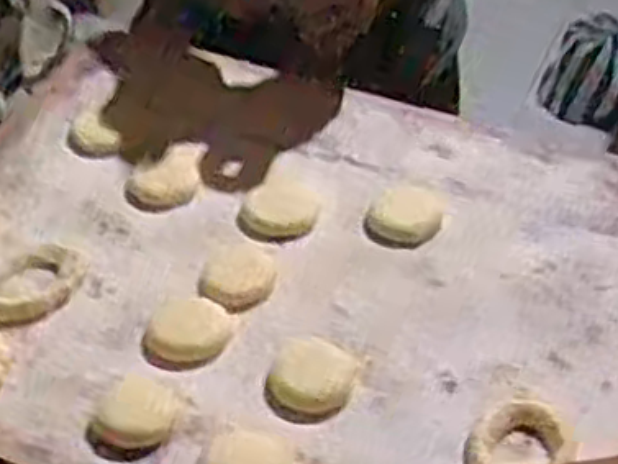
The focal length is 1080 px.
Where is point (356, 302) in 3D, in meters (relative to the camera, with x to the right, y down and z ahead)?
(0.032, 0.047, 0.719)

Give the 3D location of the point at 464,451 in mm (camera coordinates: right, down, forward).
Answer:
(92, 130, 630)

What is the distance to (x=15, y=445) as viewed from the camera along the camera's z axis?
0.65 m

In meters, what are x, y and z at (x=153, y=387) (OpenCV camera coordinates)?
(-0.098, 0.098, 0.675)

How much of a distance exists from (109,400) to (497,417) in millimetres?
241

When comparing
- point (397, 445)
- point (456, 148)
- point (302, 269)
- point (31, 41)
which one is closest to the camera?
point (397, 445)

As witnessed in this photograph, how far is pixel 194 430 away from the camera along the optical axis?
64.9cm

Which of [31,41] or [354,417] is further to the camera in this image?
[31,41]

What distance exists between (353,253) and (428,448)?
166 millimetres

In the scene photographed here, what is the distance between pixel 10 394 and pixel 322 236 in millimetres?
241

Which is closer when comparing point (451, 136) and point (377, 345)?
point (377, 345)

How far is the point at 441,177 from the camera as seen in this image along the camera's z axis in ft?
2.72

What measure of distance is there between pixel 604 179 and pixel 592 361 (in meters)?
0.19

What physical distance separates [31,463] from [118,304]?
0.13 meters

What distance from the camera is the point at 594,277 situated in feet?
2.46

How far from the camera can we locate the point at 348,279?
0.73m

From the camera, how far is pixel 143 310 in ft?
2.36

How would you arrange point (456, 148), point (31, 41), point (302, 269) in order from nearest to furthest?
point (302, 269) → point (456, 148) → point (31, 41)

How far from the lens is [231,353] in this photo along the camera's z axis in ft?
2.27

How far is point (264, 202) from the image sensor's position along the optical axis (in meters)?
0.80

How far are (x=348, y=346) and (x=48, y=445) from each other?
0.20 meters

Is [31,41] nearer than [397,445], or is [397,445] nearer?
[397,445]

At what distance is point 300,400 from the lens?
661 millimetres
